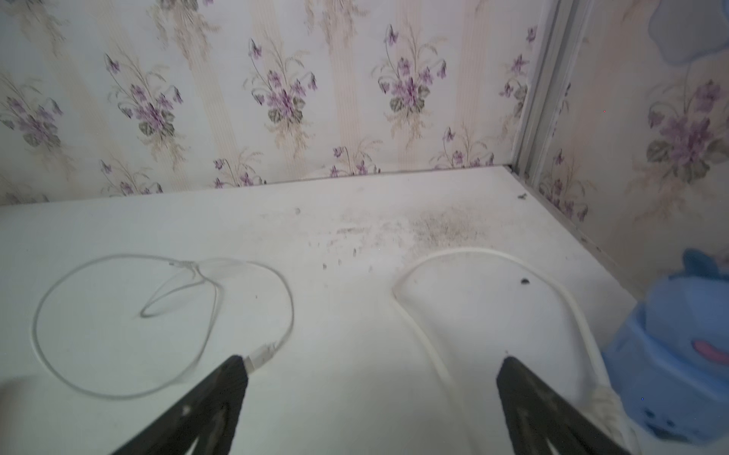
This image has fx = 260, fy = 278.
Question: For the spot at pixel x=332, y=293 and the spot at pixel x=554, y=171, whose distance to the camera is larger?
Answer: the spot at pixel x=554, y=171

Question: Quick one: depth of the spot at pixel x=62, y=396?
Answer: 0.207 m

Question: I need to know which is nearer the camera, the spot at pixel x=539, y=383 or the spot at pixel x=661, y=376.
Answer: the spot at pixel x=539, y=383

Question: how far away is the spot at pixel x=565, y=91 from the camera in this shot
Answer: 0.395 m

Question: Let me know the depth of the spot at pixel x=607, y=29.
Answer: 0.329 m

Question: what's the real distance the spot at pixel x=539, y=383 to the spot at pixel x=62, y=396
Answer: 0.336 m

